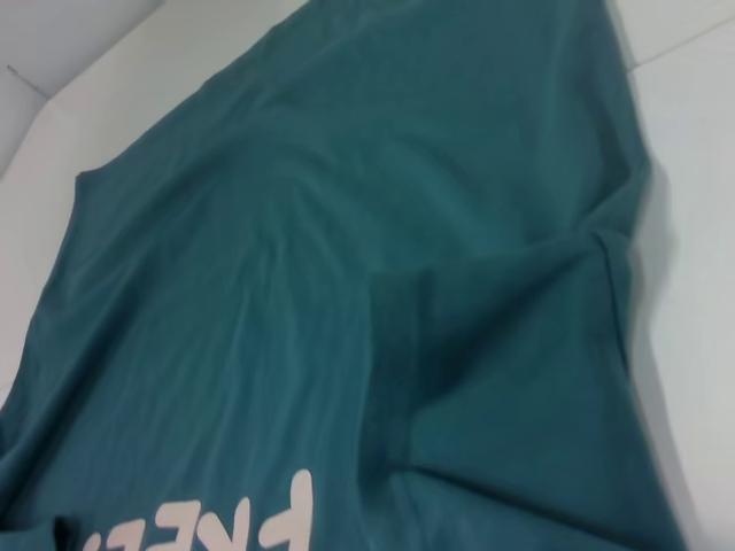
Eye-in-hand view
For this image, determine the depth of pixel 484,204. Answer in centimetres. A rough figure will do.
32 cm
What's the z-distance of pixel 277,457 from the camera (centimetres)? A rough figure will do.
32 cm
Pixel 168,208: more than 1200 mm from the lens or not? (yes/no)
No
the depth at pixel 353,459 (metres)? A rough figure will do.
0.29 m
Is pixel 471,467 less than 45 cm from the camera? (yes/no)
Yes
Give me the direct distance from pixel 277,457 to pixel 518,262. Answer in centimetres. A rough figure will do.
14 cm
